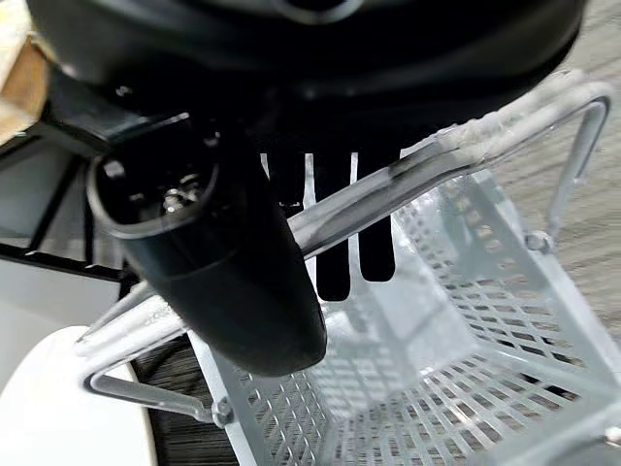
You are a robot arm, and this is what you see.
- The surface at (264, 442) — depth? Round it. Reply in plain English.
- The picture puts the surface at (264, 442) at a depth of 24 cm.
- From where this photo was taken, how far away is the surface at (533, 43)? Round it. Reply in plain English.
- The surface at (533, 43) sits 5 cm from the camera.
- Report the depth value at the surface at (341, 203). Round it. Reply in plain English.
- Looking through the camera, the surface at (341, 203) is about 10 cm away.
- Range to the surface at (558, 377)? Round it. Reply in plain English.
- From the viewpoint of this photo, the surface at (558, 377) is 22 cm away.
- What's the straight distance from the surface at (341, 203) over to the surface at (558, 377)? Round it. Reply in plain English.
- The direct distance between the surface at (341, 203) and the surface at (558, 377) works out to 25 cm.
